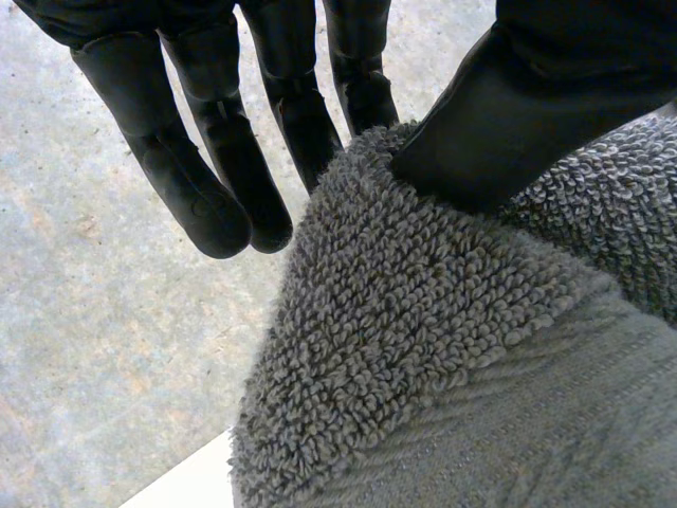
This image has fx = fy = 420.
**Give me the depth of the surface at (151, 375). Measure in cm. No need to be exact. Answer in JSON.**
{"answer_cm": 67}

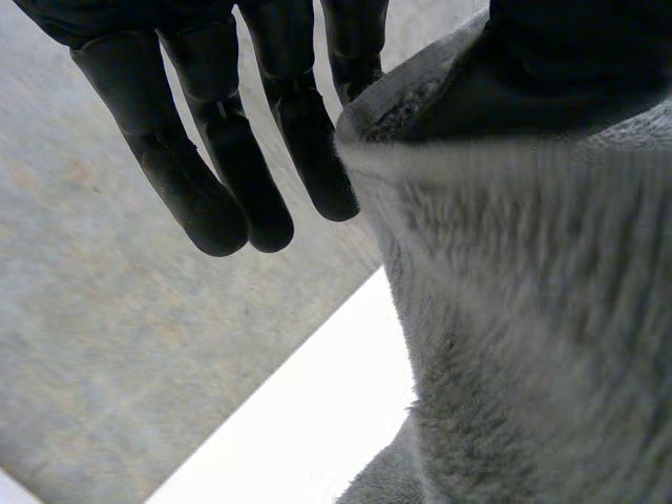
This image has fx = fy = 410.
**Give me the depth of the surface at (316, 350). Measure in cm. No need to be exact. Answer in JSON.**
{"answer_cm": 62}

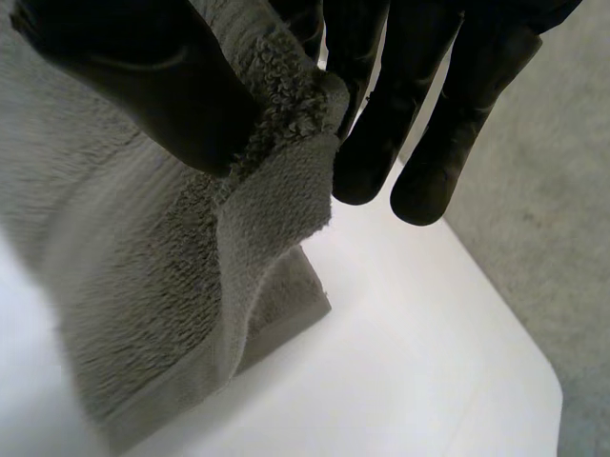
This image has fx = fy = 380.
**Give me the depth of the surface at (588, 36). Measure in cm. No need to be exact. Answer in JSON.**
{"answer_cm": 48}

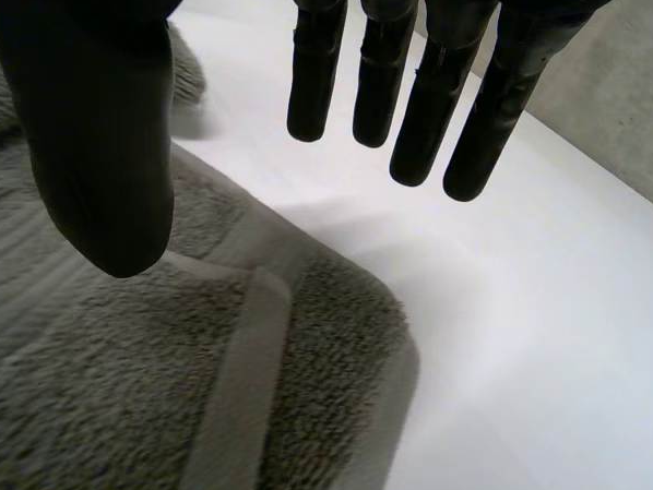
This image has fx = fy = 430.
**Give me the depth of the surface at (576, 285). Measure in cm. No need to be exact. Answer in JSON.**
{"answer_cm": 41}

